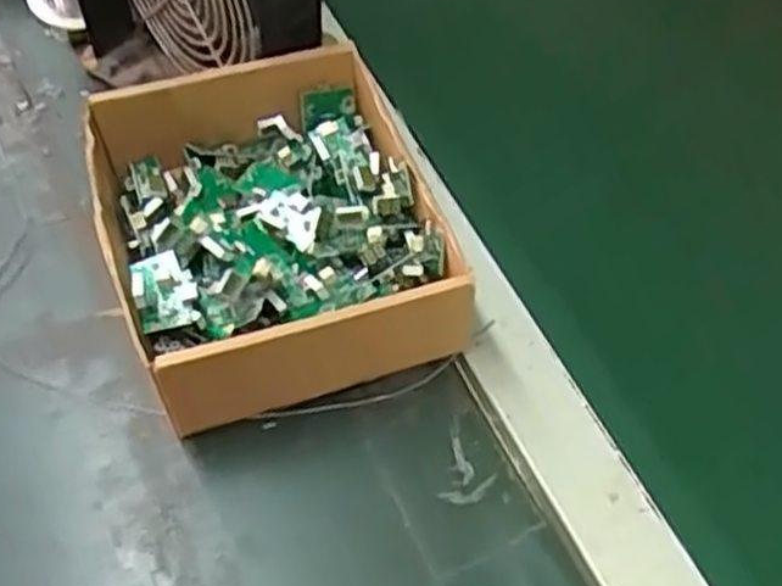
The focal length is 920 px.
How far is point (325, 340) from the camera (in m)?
0.405
